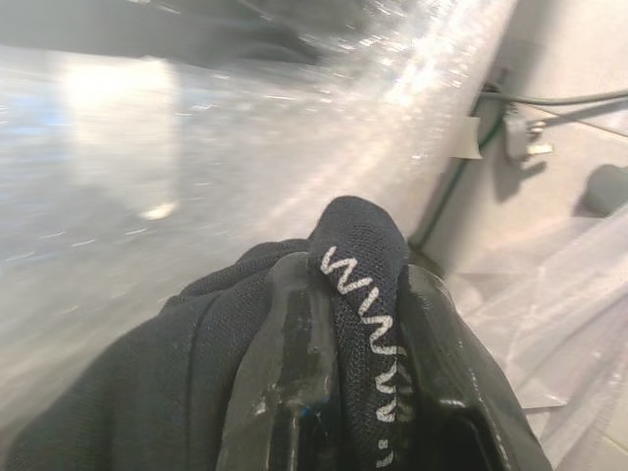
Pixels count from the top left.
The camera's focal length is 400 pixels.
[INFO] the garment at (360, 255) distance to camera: 8 centimeters.
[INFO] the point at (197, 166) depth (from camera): 14 centimeters.
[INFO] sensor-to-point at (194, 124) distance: 13 centimeters.
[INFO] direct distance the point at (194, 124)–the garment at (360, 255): 9 centimeters.
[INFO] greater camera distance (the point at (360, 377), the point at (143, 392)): The point at (143, 392).
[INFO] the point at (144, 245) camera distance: 15 centimeters.
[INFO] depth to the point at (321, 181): 20 centimeters.
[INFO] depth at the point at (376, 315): 7 centimeters.
